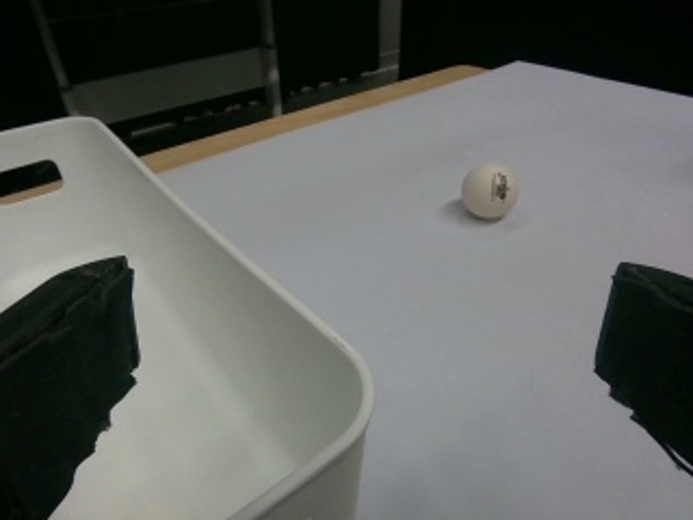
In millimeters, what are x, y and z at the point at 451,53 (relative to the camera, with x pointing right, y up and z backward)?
(248, 491, -1128)

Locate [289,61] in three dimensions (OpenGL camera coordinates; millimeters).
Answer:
(-292, 998, -2353)

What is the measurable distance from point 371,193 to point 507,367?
7.63 inches

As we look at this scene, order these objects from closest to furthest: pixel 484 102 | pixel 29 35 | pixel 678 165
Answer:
pixel 678 165 → pixel 484 102 → pixel 29 35

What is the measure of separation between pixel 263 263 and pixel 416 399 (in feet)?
0.466

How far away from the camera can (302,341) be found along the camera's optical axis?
0.476 feet

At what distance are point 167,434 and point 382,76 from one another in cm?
275.3

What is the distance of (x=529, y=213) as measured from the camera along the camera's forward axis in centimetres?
36.4

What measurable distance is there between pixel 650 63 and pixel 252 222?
28.31 inches

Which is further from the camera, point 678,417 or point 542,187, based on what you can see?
point 542,187

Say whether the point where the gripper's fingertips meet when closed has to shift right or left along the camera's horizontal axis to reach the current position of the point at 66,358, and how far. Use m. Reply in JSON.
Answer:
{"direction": "left", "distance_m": 0.044}

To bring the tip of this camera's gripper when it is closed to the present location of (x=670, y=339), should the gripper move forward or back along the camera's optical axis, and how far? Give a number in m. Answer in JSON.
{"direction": "back", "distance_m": 0.041}

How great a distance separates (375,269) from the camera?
12.16 inches

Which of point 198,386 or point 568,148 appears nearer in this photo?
point 198,386

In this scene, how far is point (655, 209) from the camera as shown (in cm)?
36.9

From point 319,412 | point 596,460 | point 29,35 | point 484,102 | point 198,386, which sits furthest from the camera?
point 29,35

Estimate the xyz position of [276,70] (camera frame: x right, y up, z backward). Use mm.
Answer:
(-285, 762, -1877)

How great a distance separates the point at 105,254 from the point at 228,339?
16.5cm

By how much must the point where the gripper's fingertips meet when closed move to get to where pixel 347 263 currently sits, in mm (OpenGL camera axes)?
(-3, 5, -201)

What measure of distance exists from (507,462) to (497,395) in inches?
1.37

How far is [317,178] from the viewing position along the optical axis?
41.4 centimetres

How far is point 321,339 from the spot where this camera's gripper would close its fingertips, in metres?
0.027

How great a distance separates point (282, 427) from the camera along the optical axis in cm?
19.5

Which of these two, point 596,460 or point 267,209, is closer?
point 596,460

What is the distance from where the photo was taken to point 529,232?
0.342 m

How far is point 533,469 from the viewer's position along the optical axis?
199 millimetres

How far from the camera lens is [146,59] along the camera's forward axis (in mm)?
1638
